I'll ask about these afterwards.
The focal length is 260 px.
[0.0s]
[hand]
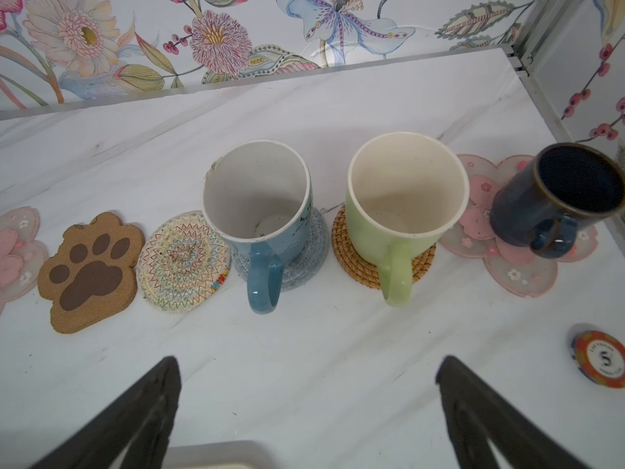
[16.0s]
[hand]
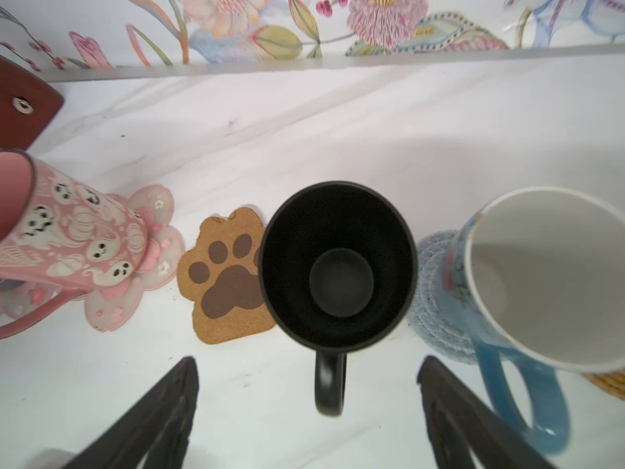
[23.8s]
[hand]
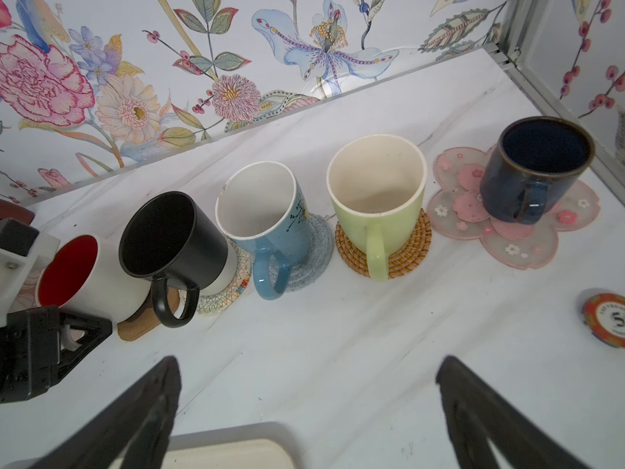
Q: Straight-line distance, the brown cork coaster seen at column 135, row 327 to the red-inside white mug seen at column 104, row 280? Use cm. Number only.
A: 8.2
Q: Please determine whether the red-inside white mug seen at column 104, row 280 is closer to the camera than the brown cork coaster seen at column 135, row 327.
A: yes
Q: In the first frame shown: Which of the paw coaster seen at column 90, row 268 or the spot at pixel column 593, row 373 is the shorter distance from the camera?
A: spot at pixel column 593, row 373
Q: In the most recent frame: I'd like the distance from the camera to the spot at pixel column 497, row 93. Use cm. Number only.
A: 35.7
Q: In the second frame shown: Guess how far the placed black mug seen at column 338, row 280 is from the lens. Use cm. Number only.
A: 24.1
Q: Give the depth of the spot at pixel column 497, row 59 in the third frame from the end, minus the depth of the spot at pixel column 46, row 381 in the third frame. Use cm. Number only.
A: 15.1
